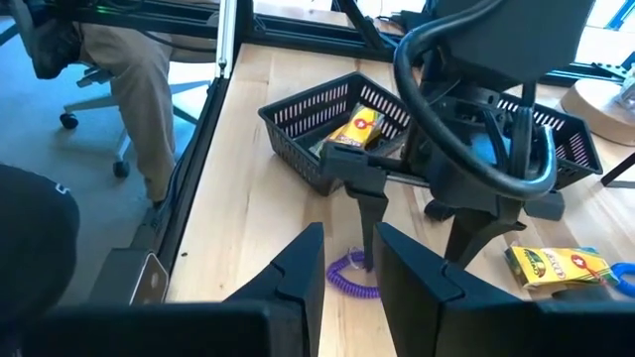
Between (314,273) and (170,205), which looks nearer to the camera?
(314,273)

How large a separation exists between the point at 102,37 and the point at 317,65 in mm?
772

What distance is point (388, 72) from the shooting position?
20.70 inches

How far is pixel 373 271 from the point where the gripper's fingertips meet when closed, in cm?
19.1

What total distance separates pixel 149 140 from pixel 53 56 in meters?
0.330

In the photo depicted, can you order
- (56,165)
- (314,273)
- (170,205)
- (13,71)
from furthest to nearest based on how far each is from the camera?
(13,71) → (56,165) → (170,205) → (314,273)

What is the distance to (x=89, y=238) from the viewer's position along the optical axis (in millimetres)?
1113

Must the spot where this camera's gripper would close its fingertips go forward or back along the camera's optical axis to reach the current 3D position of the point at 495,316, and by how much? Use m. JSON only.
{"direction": "back", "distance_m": 0.065}

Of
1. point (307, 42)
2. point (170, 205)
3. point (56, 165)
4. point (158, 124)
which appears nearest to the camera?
point (170, 205)

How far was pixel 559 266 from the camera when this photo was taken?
0.296m

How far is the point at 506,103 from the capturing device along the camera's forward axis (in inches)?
16.93

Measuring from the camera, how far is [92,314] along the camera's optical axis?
34mm

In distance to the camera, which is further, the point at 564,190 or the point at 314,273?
the point at 564,190

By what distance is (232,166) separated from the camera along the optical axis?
1.120 feet

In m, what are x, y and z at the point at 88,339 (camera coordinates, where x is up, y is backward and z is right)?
(-0.018, -0.035, -0.026)

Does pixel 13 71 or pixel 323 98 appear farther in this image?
pixel 13 71

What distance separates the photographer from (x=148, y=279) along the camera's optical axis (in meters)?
0.208

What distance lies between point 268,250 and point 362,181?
110 mm

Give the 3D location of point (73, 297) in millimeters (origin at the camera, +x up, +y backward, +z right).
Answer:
(-370, -979, -773)

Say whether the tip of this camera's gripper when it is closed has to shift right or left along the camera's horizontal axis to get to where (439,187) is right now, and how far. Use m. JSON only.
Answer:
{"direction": "right", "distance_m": 0.057}

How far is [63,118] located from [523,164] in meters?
1.784

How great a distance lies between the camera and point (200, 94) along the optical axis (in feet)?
5.482

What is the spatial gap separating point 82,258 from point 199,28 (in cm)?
97.7

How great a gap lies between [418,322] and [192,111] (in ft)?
5.504

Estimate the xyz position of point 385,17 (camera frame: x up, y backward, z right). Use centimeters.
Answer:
(34.0, -67.7, 12.8)

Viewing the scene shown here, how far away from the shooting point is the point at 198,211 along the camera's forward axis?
0.976 feet

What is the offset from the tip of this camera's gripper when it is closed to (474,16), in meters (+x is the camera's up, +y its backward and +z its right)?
(0.093, -0.039, 0.059)
